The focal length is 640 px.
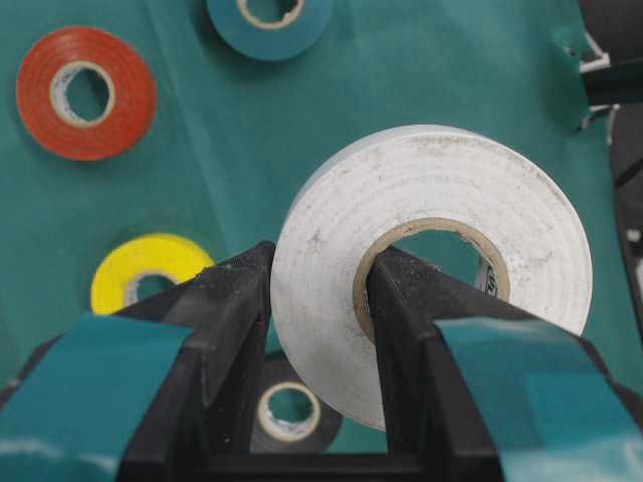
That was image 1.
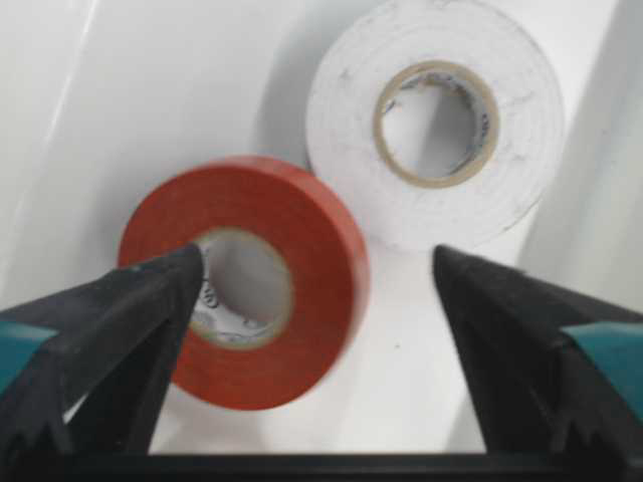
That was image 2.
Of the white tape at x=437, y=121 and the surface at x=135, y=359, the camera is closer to the surface at x=135, y=359.
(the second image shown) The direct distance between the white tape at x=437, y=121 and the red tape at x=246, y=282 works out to 82 mm.
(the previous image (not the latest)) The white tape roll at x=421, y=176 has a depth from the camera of 137 mm.
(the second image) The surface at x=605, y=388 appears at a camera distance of 88 mm.
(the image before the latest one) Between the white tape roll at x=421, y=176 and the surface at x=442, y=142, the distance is 8 mm.
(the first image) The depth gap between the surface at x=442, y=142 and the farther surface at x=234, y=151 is 255 mm.
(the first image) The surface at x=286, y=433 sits 400 mm from the camera.
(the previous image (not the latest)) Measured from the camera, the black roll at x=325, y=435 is 404 mm away.
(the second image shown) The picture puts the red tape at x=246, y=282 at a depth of 215 mm.
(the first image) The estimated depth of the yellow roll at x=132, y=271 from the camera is 381 mm.
